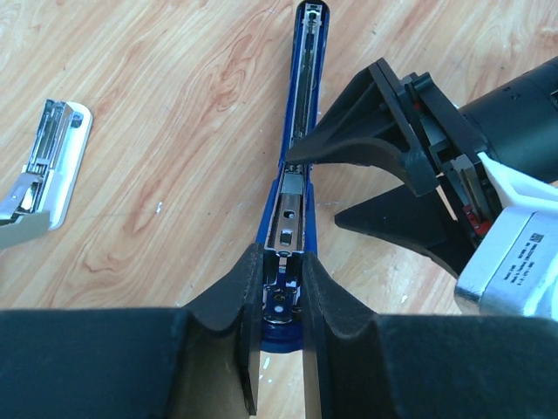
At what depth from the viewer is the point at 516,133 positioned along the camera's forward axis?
155mm

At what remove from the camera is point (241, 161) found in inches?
11.63

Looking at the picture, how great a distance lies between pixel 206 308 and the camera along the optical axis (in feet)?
0.26

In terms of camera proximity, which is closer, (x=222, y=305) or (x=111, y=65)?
(x=222, y=305)

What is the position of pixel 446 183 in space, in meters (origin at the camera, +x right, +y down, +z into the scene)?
(0.088, -0.016, 0.184)

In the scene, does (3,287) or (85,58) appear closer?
(3,287)

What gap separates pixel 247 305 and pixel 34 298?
0.26m

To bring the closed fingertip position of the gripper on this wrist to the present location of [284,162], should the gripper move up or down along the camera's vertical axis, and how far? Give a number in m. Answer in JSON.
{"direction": "up", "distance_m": 0.052}

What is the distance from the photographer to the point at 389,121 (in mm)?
172

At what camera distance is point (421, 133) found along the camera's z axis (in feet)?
0.57

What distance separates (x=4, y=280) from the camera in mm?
258

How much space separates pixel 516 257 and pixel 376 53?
276 millimetres

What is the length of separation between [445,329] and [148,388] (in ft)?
0.10

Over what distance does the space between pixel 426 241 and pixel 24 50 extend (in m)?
0.36

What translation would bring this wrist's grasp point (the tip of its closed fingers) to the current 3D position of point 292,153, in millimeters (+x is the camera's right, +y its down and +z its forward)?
(6, -58, 78)

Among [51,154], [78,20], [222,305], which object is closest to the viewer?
[222,305]

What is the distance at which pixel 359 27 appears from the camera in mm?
332

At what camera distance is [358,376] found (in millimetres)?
45

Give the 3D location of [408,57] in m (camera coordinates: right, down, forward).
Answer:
(0.122, -0.153, 0.332)

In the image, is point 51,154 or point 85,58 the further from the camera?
point 85,58

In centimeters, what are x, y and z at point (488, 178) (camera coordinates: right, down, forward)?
(8.6, -1.4, 14.2)

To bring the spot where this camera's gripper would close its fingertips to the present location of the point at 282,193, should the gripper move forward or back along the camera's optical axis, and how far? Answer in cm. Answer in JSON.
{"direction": "forward", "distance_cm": 3.6}

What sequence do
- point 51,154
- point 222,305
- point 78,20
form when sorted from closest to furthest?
point 222,305
point 51,154
point 78,20

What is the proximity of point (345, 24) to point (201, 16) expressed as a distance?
138 millimetres

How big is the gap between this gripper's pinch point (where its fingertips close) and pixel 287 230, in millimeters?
11

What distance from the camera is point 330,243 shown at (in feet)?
0.95
